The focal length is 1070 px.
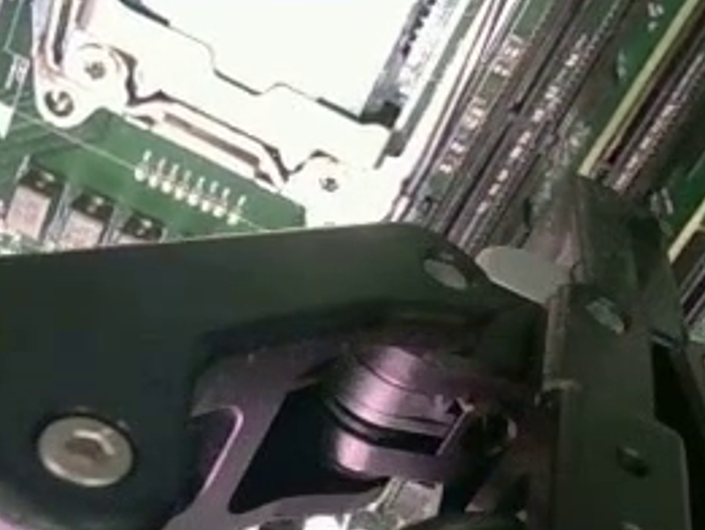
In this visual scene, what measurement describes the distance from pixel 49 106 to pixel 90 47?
0.018 metres

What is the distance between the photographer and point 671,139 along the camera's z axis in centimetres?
19.4

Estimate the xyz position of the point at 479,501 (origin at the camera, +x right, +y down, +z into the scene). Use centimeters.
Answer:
(1.3, 2.4, 10.6)

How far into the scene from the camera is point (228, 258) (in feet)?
0.335

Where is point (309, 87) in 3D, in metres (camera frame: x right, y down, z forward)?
(-0.007, -0.032, 0.198)

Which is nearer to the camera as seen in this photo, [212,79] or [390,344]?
[390,344]

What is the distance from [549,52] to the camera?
0.192m

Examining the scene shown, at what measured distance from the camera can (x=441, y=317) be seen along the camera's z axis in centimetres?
11.0

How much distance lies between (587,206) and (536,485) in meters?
0.070

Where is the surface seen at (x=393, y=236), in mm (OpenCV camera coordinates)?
(5, -3, 118)

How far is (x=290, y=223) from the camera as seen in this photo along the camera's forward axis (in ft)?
0.717

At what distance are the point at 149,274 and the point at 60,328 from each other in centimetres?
1.2

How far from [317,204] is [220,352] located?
12.4cm

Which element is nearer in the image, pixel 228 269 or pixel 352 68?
pixel 228 269

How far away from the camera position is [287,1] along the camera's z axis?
19.0 centimetres

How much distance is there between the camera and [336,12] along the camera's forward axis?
190 mm

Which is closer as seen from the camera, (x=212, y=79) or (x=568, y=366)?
(x=568, y=366)

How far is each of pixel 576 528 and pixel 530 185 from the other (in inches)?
5.15

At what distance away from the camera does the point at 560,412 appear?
0.095 metres

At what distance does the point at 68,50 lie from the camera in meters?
0.205

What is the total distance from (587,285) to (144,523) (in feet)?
0.233
